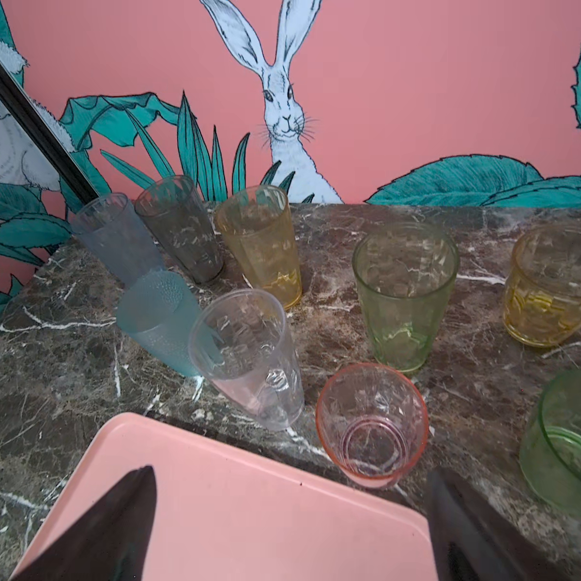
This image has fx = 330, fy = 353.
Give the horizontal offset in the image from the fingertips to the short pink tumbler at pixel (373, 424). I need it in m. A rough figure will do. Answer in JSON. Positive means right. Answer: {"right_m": 0.09}
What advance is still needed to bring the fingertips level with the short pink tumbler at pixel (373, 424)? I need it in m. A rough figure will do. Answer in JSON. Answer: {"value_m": 0.18}
